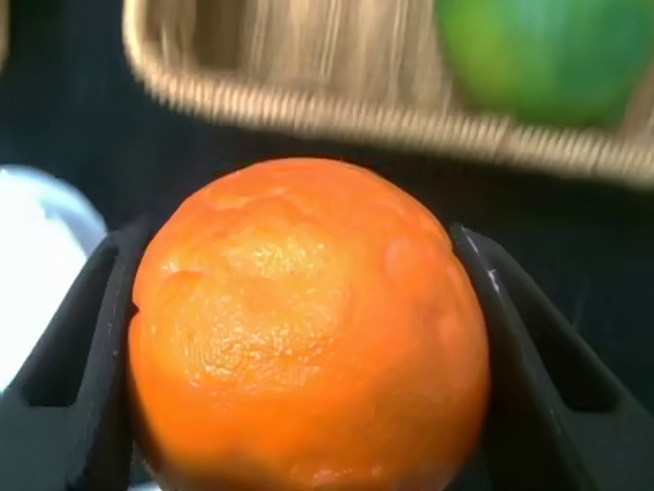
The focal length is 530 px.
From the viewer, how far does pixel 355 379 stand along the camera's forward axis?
0.248 feet

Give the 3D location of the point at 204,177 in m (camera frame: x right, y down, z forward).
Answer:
(-0.060, -0.033, 0.251)

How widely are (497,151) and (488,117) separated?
0.094ft

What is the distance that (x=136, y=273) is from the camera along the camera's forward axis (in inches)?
3.72

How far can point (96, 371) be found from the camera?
0.077 m

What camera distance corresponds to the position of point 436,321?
0.281ft

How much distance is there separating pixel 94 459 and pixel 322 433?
3.2 centimetres

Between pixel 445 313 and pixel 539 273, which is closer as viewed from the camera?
pixel 445 313

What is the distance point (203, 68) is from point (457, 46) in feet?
0.353

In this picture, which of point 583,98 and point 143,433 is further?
point 583,98

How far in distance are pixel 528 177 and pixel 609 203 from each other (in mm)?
38

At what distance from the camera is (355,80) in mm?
241

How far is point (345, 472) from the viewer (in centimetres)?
7.6

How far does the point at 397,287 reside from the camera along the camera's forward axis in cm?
8.4

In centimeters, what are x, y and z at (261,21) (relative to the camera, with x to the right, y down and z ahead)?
(-3.0, -9.9, 23.5)

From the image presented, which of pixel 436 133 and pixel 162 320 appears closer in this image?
pixel 162 320

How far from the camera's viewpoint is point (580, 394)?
89mm
